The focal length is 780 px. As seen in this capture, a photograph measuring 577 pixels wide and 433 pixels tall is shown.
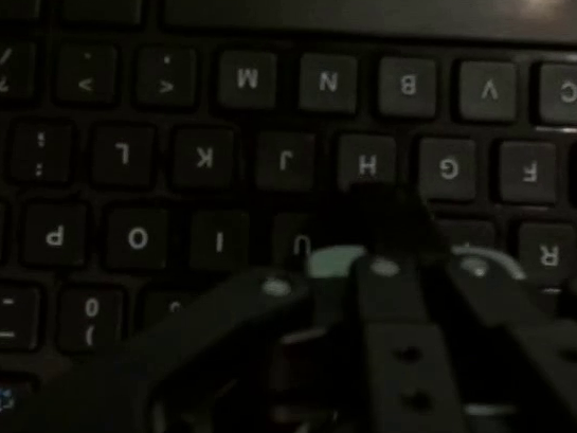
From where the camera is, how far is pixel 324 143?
0.181m

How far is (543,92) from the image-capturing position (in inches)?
7.23

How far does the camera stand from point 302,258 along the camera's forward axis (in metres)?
0.177

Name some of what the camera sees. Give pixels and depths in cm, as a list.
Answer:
- keyboard (396, 5): 18.2 cm

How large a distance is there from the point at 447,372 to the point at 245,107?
9.6 centimetres

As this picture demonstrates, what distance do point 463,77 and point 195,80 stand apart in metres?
0.062

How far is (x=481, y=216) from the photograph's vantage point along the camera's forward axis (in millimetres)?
183

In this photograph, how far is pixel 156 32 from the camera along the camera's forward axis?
0.589ft

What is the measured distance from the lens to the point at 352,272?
13.0 cm

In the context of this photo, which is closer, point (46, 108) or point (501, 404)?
point (501, 404)

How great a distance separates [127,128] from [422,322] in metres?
0.094

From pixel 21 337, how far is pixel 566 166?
13.1 cm

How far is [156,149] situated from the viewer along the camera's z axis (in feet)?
0.584

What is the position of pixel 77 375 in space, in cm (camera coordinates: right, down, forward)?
(-2.7, 2.0, 10.0)

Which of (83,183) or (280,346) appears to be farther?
(83,183)

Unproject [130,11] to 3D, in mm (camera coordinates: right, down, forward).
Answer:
(-37, -48, 176)

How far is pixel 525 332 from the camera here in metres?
0.106
